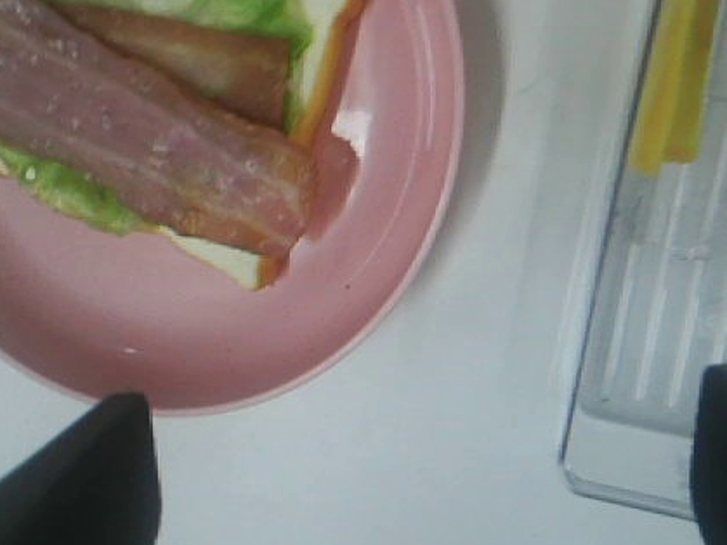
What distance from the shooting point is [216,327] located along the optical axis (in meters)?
0.320

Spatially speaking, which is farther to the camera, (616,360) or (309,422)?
(309,422)

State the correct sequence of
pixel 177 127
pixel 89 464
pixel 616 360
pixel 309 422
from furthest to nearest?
pixel 309 422
pixel 616 360
pixel 177 127
pixel 89 464

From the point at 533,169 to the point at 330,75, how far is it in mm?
76

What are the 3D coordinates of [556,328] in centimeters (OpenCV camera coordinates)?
(6.8, 2.0, 30.3)

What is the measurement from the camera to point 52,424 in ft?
1.137

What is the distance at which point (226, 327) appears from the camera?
1.048 feet

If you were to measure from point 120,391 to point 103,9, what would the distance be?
13.0 cm

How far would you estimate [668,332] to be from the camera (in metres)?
0.295

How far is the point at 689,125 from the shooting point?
10.76 inches

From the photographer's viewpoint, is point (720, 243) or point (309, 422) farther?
point (309, 422)

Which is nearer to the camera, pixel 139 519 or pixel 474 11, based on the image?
pixel 139 519

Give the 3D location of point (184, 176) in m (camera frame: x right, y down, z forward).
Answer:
(-0.058, -0.031, 0.282)

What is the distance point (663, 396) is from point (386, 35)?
15.6 cm

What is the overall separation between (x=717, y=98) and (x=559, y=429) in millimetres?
126

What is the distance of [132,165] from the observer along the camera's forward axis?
286 mm

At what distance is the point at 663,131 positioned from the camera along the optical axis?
0.692 ft

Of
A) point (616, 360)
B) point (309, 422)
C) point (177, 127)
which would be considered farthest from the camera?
point (309, 422)

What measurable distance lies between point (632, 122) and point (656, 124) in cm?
7.6

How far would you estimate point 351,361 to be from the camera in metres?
0.319

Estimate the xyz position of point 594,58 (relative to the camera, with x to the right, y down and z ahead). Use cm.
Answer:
(7.7, -7.2, 28.4)

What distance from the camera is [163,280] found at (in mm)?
322

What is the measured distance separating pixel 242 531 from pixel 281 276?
10.0cm
